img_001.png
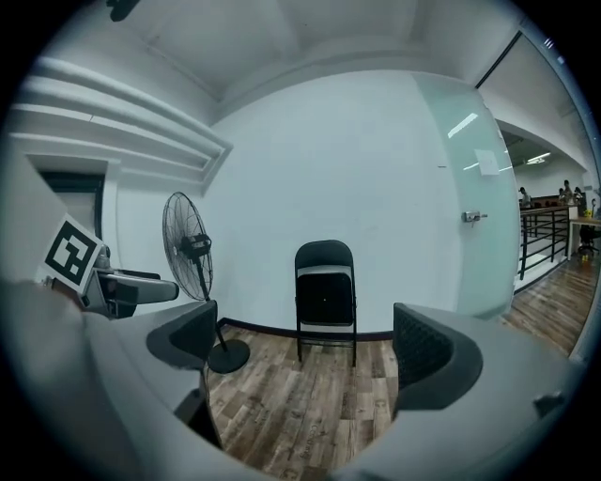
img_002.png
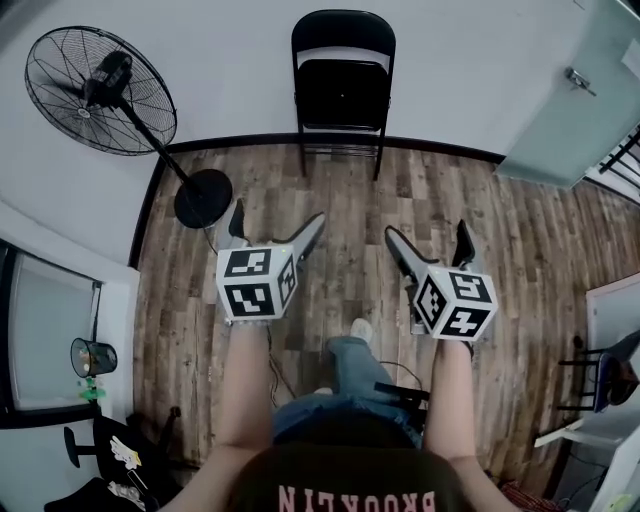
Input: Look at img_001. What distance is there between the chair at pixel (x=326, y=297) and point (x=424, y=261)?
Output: roughly 806 mm
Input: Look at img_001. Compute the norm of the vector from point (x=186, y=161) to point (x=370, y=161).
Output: It's about 1801 mm.
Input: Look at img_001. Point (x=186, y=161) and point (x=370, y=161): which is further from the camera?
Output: That would be point (x=186, y=161).
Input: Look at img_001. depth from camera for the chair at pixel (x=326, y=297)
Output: The camera is 992 mm from the chair at pixel (x=326, y=297).
